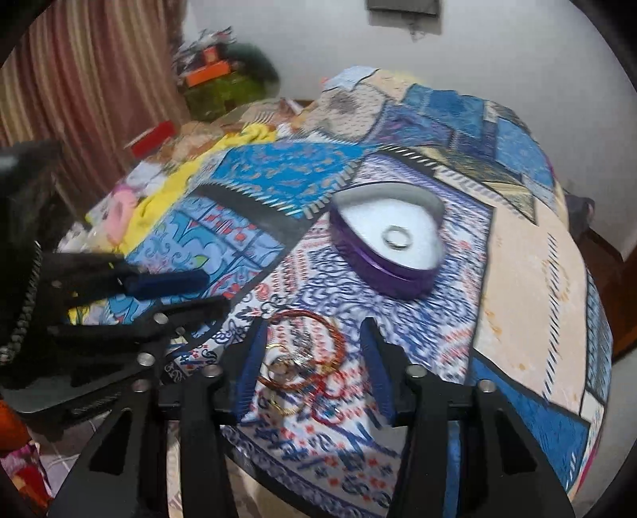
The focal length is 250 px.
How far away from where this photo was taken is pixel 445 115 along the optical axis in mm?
543

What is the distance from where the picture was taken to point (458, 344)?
0.430ft

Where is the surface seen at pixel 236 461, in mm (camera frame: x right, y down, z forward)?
(-40, 105, 95)

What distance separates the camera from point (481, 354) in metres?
0.13

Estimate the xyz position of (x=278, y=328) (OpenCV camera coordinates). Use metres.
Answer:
(-0.022, 0.044, 0.164)

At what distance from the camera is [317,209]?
9.60 inches

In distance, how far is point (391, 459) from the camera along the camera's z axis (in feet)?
0.30

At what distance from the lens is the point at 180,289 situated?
0.455 feet

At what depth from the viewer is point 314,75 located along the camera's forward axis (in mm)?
1298

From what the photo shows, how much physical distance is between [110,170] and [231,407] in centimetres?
187.8

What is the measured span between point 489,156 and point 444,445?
67.2cm

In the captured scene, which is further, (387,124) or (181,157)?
(181,157)

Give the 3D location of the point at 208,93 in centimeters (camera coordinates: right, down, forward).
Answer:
(-67.2, -111.6, 122.4)

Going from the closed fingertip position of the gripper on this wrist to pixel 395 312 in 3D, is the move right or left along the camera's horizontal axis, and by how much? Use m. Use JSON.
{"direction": "right", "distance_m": 0.057}

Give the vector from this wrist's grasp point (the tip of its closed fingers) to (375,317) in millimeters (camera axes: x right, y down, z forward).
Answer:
(42, -1, 27)

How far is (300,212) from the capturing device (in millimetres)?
235

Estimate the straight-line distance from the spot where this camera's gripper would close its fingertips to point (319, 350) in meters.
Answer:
0.03

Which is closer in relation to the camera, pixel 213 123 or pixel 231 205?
pixel 231 205

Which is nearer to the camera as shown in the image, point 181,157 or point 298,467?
point 298,467

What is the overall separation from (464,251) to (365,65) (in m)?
1.49

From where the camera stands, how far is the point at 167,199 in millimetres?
425

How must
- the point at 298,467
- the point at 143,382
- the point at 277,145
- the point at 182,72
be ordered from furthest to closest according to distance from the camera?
the point at 182,72, the point at 277,145, the point at 298,467, the point at 143,382

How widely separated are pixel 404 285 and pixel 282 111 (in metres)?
1.05

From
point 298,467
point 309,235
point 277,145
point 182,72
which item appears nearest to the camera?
point 298,467

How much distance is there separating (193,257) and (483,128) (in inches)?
30.30

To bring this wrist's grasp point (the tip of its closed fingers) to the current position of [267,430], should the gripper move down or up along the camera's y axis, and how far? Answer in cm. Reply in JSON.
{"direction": "down", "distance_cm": 5.7}

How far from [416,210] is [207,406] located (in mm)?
207
